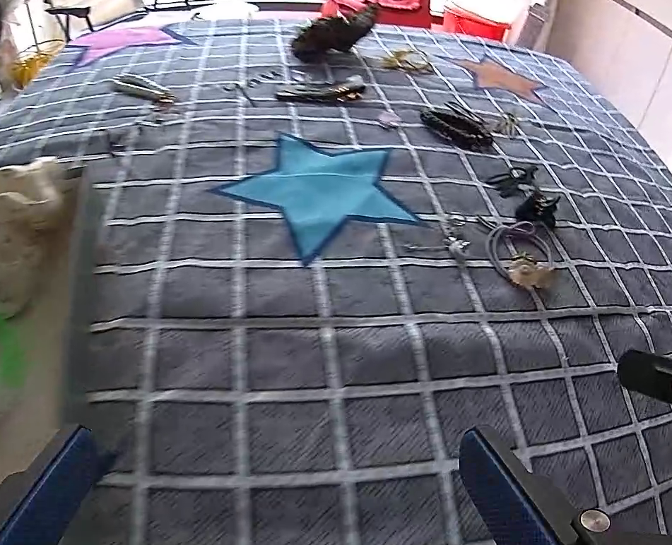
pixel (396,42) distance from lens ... 509 mm
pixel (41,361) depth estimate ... 174 mm
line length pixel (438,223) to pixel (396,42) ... 354 mm
